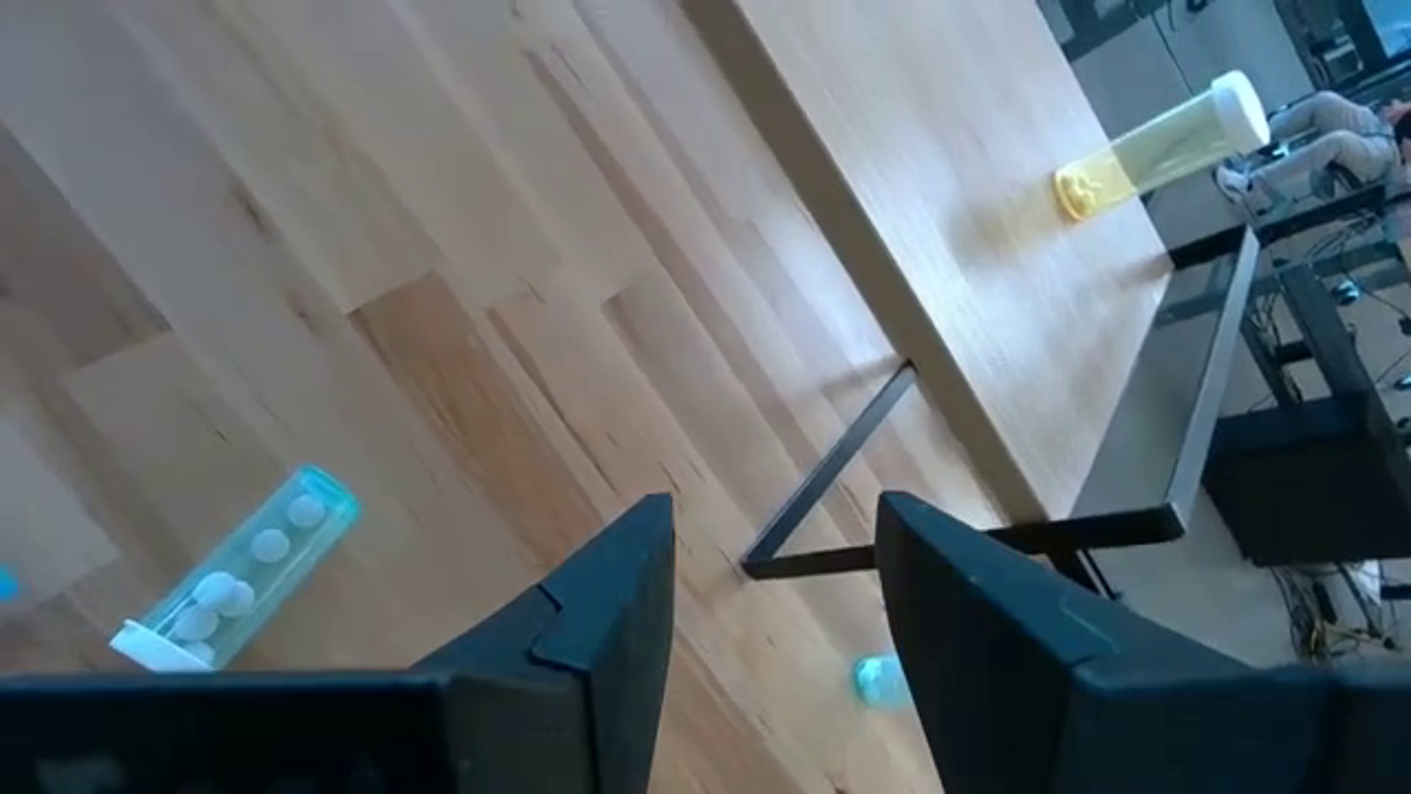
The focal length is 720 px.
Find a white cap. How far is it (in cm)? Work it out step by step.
Location: (1231, 89)
Edge pixels: (1223, 75), (1255, 147)
Span in pixels = √((1255 - 1223)² + (147 - 75)²) = 79 px
Physical span ≈ 2.6 cm
Depth = focal length × physical span / span in pixels = 720 × 2.6 / 79 = 23.7 cm
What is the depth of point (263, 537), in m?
0.21
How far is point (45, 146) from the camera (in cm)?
20.5
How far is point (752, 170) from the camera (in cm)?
39.5
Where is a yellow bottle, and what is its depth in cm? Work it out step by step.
Location: (1213, 129)
Edge pixels: (1146, 124), (1173, 179)
Span in pixels = √((1173 - 1146)² + (179 - 124)²) = 61 px
Physical span ≈ 2.2 cm
Depth = focal length × physical span / span in pixels = 720 × 2.2 / 61 = 26.0 cm
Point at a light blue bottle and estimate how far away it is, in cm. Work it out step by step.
Location: (878, 680)
Edge pixels: (873, 655), (887, 708)
Span in pixels = √((887 - 873)² + (708 - 655)²) = 55 px
Physical span ≈ 2.7 cm
Depth = focal length × physical span / span in pixels = 720 × 2.7 / 55 = 35.3 cm
